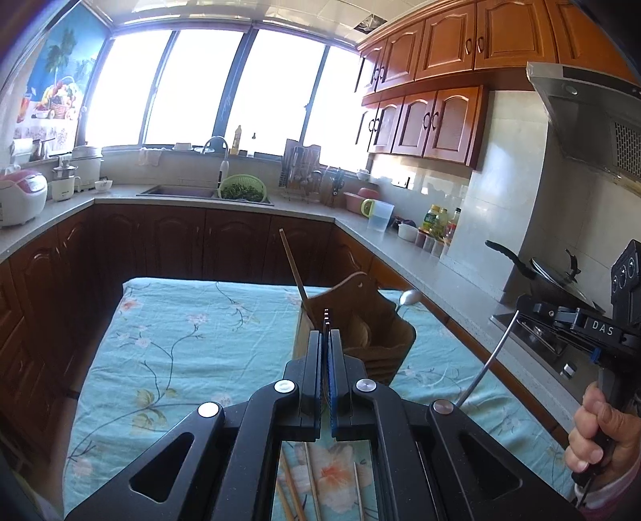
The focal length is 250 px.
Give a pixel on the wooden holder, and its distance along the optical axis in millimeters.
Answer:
[357, 333], 310 millimeters

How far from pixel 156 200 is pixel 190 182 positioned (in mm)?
665

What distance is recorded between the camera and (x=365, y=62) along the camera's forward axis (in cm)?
166.9

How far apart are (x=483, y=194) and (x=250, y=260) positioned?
3.975ft

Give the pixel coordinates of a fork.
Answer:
[327,317]

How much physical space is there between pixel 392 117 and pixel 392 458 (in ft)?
6.026

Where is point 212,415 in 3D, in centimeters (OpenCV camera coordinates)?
(-3.2, 4.2, 6.0)

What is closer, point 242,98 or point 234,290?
point 234,290

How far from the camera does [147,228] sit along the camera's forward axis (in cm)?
106.6

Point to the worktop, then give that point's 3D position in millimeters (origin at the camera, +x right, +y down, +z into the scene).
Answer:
[176, 353], at (-227, 129, 335)

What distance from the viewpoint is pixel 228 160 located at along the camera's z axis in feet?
5.396

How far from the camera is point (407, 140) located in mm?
1276

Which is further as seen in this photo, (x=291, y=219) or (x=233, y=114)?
(x=233, y=114)

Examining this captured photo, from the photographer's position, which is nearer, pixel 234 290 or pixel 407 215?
pixel 234 290

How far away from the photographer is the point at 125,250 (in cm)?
106.0

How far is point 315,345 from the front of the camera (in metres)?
0.108

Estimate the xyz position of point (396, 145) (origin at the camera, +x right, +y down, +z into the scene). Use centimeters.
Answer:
(48.2, -79.5, 137.8)

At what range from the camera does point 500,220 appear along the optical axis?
2.478 feet

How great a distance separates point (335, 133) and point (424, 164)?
1020 millimetres

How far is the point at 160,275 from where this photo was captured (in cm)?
119.4
